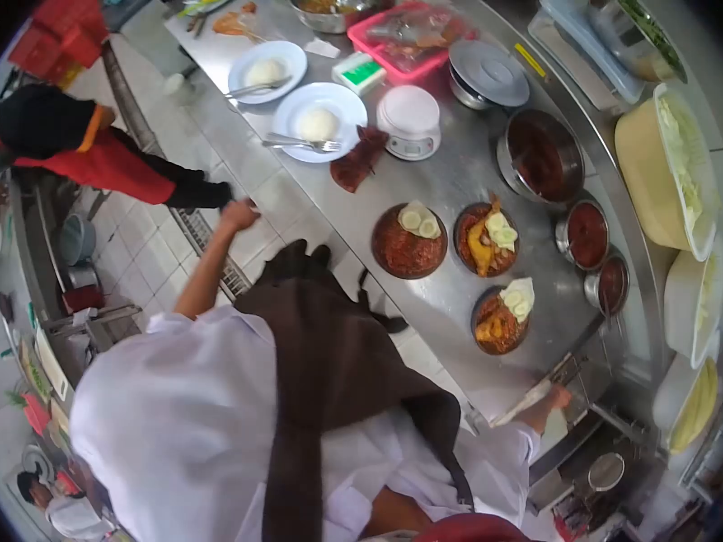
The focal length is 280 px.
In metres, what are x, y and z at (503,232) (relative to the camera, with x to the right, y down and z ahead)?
(0.360, -0.101, 0.635)

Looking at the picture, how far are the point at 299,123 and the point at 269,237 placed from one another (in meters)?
0.99

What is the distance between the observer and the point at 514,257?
0.65 metres

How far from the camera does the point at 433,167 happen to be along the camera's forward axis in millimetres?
653

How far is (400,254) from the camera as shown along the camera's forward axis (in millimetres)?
653

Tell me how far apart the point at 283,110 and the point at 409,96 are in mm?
320

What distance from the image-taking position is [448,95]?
64.3 centimetres

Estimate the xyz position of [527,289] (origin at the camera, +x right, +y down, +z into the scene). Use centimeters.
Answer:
(43.3, 4.4, 63.3)

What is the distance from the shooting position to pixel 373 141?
23.89 inches

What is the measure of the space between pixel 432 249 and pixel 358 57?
20.70 inches

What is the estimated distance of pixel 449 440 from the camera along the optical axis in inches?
8.39

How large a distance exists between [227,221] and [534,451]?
0.71 m

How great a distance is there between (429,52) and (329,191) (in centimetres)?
44.4

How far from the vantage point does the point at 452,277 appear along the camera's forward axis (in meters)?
0.67

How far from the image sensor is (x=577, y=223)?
0.58 meters

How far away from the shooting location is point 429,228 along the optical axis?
62.5cm

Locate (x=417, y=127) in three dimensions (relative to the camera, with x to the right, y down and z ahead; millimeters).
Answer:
(133, -349, 599)
